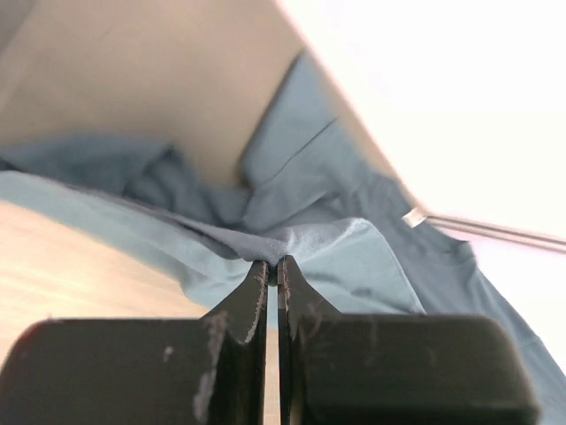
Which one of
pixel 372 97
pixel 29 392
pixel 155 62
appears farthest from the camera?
pixel 372 97

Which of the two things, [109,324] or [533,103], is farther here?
[533,103]

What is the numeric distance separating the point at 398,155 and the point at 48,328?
0.818 metres

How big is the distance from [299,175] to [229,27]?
9.84 inches

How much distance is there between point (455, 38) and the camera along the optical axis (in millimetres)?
446

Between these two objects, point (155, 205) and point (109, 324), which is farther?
point (155, 205)

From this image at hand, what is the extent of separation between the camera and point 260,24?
50.1cm

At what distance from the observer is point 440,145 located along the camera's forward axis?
2.226 ft

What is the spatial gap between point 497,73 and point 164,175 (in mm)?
464

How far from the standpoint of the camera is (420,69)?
0.521 meters

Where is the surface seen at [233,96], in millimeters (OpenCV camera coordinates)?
(-71, -166, 491)

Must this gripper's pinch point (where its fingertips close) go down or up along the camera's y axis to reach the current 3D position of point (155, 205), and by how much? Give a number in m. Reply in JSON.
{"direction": "up", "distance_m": 0.029}

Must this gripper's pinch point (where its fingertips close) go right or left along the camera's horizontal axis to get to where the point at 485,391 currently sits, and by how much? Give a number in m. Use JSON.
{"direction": "right", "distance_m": 0.021}

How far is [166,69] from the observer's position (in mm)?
419

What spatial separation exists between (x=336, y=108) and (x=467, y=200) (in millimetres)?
427

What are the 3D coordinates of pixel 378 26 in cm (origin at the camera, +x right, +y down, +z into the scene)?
(13.3, -26.3, 48.1)

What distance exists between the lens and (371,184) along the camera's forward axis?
29.49 inches

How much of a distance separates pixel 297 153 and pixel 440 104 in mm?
250

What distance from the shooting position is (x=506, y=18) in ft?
1.291

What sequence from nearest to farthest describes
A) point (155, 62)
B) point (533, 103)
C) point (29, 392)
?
point (29, 392)
point (155, 62)
point (533, 103)

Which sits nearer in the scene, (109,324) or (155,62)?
(109,324)

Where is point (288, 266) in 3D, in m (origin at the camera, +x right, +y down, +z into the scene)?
(0.002, 0.018, 0.121)

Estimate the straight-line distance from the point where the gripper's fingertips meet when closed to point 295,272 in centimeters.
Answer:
3.5

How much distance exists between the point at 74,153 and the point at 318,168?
391 millimetres

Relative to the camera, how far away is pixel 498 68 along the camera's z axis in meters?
0.460

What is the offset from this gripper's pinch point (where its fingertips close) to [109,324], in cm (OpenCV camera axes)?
(-1.4, -0.8, -11.6)

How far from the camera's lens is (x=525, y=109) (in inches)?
19.76
